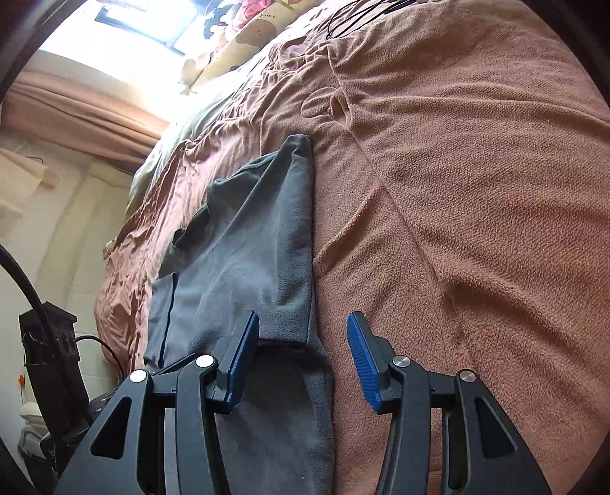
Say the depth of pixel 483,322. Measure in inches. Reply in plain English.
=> About 3.6 inches.
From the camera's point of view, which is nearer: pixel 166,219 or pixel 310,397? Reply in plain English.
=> Pixel 310,397 is in front.
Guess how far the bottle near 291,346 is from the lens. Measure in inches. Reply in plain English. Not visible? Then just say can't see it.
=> can't see it
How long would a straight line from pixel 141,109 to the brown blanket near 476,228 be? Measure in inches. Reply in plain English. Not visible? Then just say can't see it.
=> The distance is about 73.0 inches.
